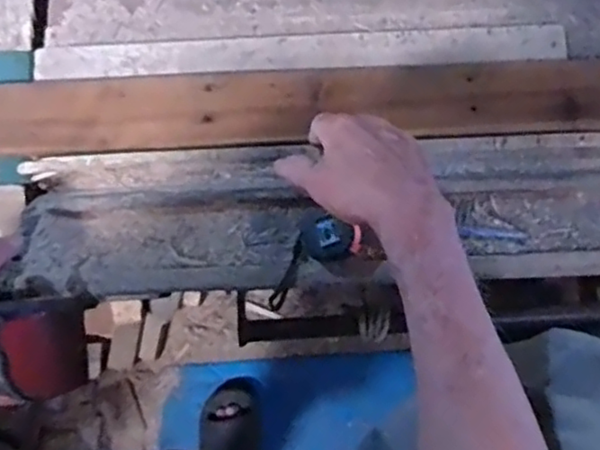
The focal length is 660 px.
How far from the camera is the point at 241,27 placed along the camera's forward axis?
32.66 inches

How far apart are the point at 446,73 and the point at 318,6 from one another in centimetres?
18.4

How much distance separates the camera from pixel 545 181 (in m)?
0.722

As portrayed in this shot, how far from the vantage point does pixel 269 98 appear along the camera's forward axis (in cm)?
78.0

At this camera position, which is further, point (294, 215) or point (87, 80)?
point (87, 80)

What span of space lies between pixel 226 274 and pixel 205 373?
715mm

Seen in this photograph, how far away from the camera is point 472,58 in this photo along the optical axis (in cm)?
76.7

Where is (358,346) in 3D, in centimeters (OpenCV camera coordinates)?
(12.3, 25.0, 137.1)

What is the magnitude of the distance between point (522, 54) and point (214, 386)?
37.23 inches

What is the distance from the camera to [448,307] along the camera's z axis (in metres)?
0.397

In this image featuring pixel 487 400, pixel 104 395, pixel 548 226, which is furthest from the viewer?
pixel 104 395

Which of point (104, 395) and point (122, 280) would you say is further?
point (104, 395)

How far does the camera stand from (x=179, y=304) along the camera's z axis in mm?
1424

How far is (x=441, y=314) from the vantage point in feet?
1.307

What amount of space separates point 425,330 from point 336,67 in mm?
461

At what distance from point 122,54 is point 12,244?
0.267 meters

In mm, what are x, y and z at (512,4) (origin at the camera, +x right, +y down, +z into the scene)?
(262, -272, 785)

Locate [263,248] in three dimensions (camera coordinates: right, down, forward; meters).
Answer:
(-0.039, 0.026, 0.755)

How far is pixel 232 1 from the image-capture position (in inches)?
32.75

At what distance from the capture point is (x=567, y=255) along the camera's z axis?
713 mm

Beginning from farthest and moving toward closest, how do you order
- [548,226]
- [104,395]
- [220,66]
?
[104,395] → [220,66] → [548,226]

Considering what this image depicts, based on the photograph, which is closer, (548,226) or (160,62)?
(548,226)

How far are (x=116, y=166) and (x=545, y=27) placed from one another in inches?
21.03
